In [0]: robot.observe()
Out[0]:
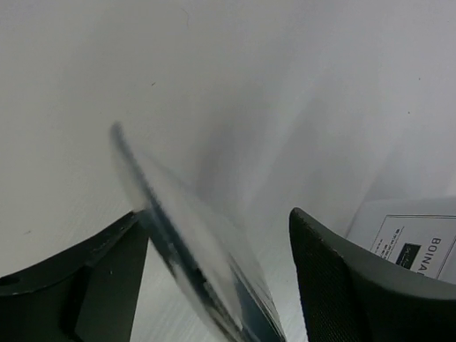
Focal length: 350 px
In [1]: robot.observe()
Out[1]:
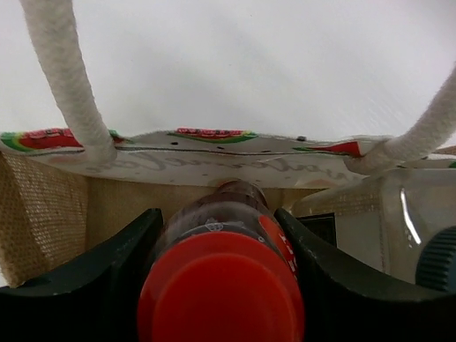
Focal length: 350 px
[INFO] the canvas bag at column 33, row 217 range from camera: 15.1 centimeters
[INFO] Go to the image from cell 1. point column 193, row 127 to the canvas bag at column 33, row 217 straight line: 15.5 centimeters
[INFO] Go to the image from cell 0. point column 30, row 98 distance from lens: 27.0 centimeters
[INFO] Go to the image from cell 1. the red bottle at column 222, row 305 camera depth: 7.0 centimeters
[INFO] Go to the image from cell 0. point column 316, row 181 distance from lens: 26.4 centimeters
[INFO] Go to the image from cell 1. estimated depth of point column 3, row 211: 12.9 centimeters
